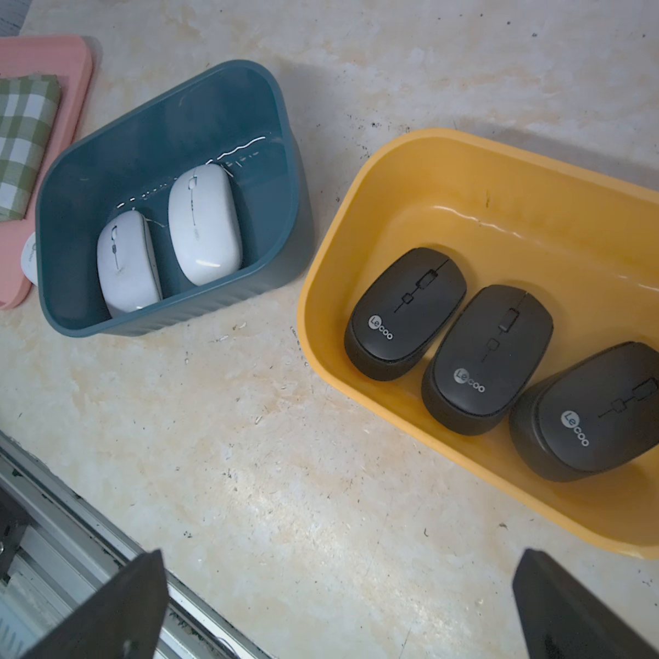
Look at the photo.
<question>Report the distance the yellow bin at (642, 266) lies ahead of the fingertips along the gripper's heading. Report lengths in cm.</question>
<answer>16.4 cm</answer>
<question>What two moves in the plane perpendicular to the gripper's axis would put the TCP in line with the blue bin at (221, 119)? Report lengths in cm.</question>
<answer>10.8 cm to the left, then 10.7 cm up</answer>
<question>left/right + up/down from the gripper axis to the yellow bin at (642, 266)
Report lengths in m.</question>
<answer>0.184 m to the right, then 0.026 m up</answer>
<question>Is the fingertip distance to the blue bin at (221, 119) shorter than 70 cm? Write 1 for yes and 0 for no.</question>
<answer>1</answer>
